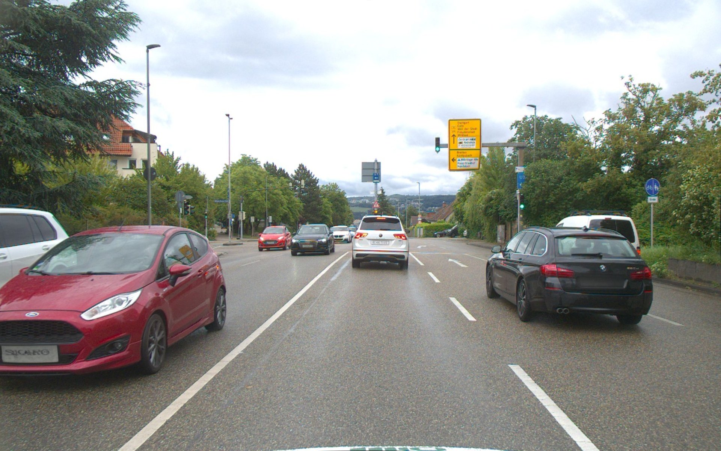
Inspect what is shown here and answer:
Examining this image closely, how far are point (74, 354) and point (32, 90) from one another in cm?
1565

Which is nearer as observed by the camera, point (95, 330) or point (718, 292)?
point (95, 330)

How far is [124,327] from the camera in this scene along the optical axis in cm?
607

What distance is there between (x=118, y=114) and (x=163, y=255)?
55.5 feet

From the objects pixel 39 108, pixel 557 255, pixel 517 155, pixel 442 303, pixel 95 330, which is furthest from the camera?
pixel 517 155

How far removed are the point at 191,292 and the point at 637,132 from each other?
95.1 ft

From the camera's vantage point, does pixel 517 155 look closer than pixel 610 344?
No

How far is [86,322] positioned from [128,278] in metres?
0.66

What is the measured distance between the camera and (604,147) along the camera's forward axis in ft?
111

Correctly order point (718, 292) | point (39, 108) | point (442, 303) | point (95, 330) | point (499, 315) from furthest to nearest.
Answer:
point (39, 108), point (718, 292), point (442, 303), point (499, 315), point (95, 330)

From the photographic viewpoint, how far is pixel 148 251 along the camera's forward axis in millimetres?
9136

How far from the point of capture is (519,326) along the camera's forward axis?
9.12m

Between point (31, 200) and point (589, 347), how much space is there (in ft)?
61.1

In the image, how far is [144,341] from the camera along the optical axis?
615 cm

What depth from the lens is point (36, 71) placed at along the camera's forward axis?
20.0 m

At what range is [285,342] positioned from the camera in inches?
301

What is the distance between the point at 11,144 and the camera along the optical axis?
16854mm

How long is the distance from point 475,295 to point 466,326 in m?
4.03

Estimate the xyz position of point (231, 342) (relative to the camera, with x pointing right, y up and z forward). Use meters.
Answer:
(-1.75, -1.49, 7.88)

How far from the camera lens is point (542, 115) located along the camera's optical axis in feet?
131

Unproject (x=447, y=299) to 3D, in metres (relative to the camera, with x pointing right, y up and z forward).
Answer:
(1.63, -1.48, 12.20)

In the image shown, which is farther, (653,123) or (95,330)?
(653,123)

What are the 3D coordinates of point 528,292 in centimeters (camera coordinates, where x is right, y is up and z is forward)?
(257, -107, 959)
